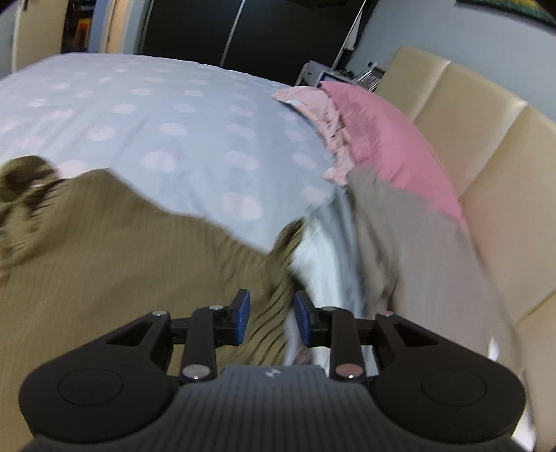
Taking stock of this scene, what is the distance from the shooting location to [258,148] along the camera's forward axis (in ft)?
2.01

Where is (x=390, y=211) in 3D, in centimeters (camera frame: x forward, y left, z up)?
(27.3, -12.8, 2.6)

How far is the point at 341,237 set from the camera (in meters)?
0.29

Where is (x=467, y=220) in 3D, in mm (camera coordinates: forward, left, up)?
(714, -655, 46)

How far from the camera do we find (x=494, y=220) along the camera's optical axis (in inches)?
24.09

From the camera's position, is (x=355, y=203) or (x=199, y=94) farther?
(x=199, y=94)

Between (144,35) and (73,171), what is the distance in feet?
6.66

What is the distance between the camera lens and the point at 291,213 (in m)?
0.48

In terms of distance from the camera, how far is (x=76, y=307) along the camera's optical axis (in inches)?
8.76

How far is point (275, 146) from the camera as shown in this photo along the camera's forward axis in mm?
651

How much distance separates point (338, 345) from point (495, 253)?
849 mm

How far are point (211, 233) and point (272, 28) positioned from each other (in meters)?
2.02

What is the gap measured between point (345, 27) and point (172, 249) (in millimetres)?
2226

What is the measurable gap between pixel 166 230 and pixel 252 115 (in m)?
0.54

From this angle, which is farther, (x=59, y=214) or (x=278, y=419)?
(x=59, y=214)

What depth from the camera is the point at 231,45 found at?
1657mm

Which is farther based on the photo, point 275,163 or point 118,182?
point 275,163

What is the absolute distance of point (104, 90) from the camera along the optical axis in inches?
23.19

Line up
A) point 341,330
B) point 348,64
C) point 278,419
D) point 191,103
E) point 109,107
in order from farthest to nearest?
point 348,64 → point 191,103 → point 109,107 → point 341,330 → point 278,419

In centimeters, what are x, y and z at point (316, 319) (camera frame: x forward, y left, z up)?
(9.7, -1.5, -3.3)

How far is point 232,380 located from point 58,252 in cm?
33.1

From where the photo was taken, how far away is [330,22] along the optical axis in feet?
5.06

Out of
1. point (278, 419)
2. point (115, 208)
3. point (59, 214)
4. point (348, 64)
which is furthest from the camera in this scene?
point (348, 64)
